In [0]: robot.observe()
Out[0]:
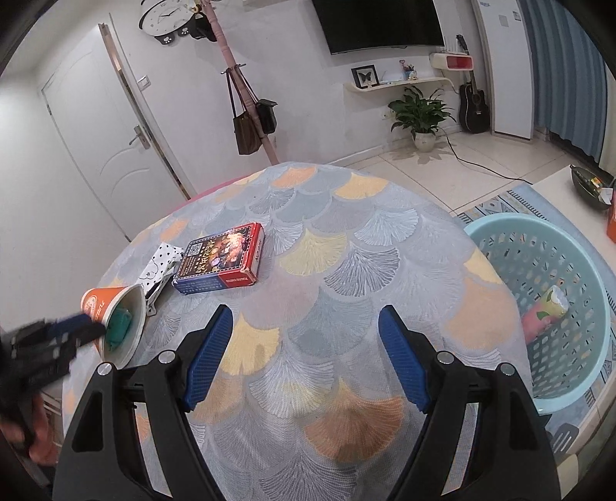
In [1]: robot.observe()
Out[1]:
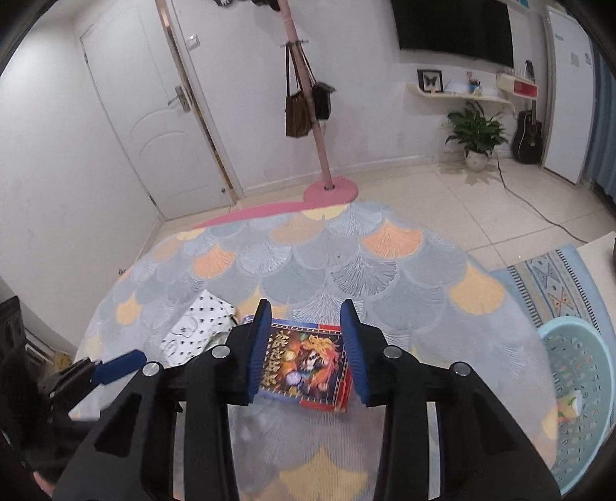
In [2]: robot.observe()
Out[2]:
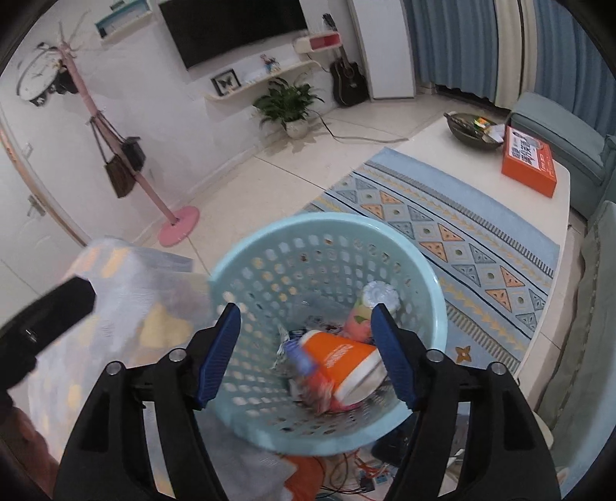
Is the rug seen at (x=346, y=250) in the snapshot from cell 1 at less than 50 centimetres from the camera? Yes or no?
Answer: Yes.
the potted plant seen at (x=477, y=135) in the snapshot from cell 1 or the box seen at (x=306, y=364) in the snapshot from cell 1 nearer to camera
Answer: The box.
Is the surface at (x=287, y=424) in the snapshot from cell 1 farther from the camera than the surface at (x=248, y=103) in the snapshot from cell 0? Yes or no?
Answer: No.
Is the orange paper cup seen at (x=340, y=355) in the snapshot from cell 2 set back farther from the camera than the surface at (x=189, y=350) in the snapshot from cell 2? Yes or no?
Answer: Yes.
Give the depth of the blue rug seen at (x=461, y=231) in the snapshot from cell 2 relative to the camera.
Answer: About 50.2 centimetres.
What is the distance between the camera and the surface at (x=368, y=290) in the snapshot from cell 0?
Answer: About 15.6 centimetres.
